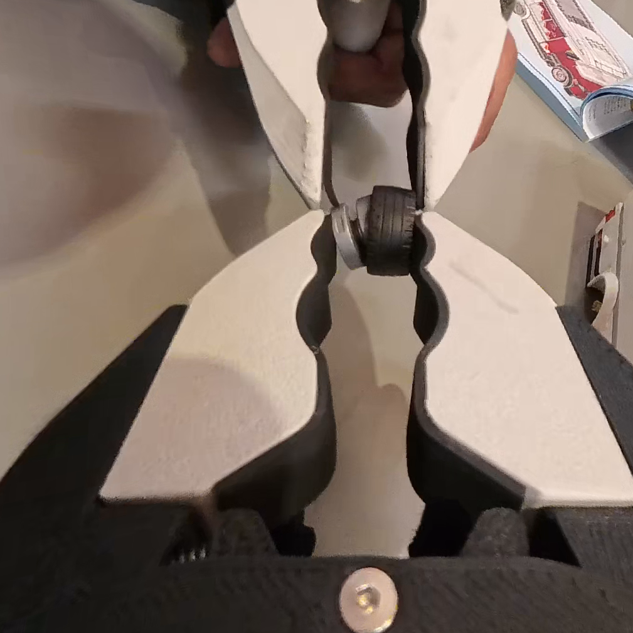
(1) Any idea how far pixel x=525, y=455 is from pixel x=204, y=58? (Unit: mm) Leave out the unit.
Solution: 251
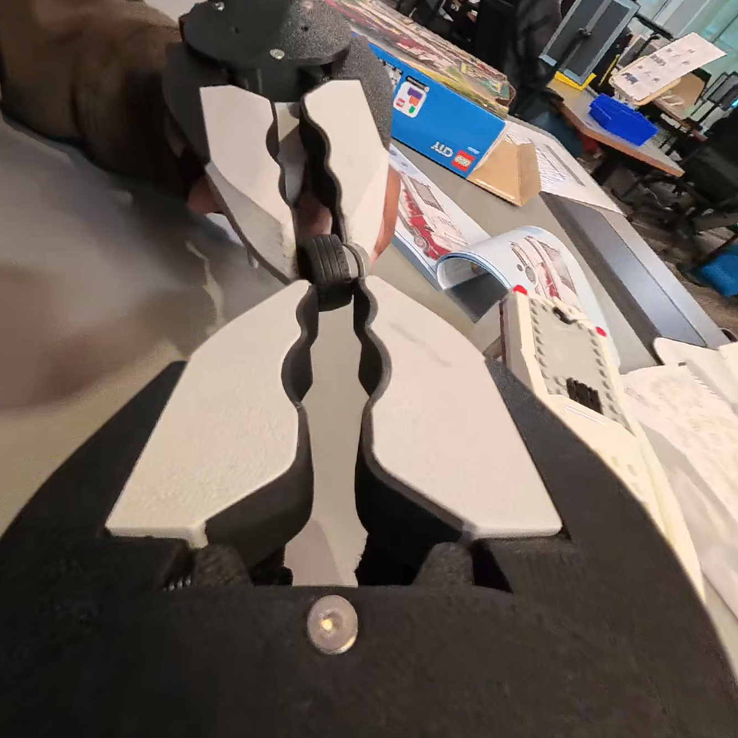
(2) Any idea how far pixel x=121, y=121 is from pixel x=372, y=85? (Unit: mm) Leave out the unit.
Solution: 174
